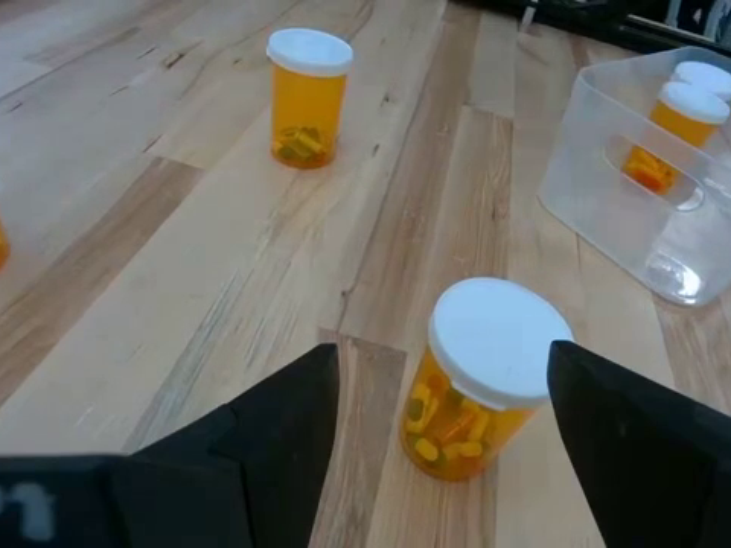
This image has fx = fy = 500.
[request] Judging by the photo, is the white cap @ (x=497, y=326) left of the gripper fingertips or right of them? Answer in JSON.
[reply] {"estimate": "right"}
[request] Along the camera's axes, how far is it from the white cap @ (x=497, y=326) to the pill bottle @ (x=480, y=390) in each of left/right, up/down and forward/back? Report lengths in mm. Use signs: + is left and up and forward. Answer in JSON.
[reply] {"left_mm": 7, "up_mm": -17, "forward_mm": -14}
